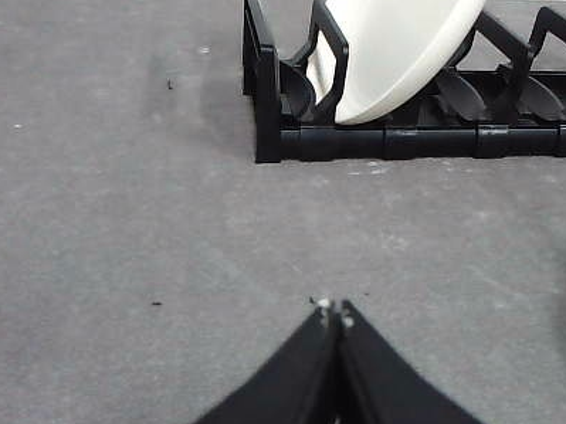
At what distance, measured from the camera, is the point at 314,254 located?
0.346 metres

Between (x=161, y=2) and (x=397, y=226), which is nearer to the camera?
(x=397, y=226)

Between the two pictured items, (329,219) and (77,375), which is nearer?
(77,375)

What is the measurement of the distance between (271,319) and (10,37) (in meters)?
0.399

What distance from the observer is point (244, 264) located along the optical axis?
13.20 inches

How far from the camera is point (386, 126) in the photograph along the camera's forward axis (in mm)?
429

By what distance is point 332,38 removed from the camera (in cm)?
41.8

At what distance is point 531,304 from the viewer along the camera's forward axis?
12.67 inches

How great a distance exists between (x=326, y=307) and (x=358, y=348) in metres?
0.021

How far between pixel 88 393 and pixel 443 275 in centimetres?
18.0

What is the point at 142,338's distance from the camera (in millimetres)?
290

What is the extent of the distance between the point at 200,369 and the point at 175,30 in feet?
1.363

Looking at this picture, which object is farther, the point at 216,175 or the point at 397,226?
the point at 216,175

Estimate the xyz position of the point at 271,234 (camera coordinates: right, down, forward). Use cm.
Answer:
(-0.6, 1.3, 35.8)

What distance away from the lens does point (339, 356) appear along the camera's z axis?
11.0 centimetres

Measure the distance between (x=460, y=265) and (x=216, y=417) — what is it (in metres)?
0.278

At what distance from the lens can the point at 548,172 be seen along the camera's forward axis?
1.424 ft

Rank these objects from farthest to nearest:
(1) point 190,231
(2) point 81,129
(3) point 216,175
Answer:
(2) point 81,129 > (3) point 216,175 > (1) point 190,231

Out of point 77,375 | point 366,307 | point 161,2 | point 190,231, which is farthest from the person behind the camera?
point 161,2

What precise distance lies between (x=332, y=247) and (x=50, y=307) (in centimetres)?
14.2

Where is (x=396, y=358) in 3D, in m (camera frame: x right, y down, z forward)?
(0.018, 0.023, 0.103)

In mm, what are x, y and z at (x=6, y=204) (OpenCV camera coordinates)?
(-150, -4, 366)

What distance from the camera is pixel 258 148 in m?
0.419
